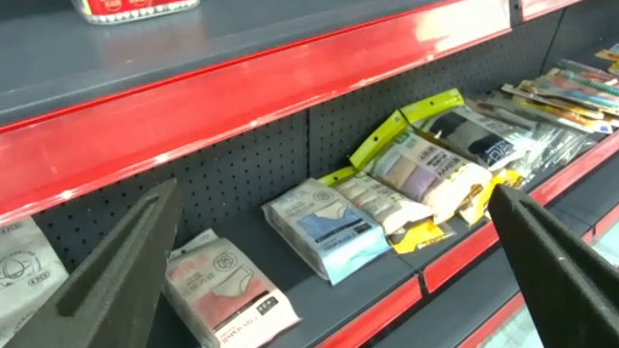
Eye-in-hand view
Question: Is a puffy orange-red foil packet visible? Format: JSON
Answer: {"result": false}

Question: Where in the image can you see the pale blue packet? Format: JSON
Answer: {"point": [327, 232]}

